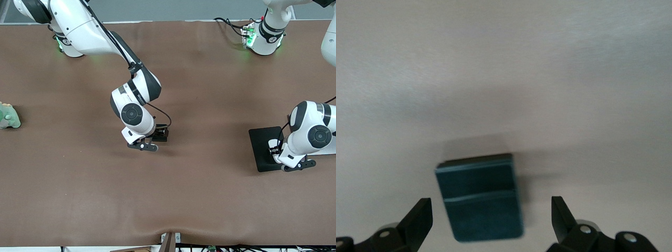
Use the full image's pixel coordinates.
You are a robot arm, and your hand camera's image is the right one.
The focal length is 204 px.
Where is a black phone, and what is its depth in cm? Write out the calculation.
Position in the image: (480, 202)
Edge pixels: (445, 204), (518, 194)
Size in the image = √((518 − 445)² + (204 − 194)²) = 74 px
True size ≈ 6.5 cm
Depth = focal length × true size ÷ size in the image = 204 × 6.5 ÷ 74 = 17.9 cm
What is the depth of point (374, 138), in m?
0.190
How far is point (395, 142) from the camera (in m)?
0.189
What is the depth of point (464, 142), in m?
0.185
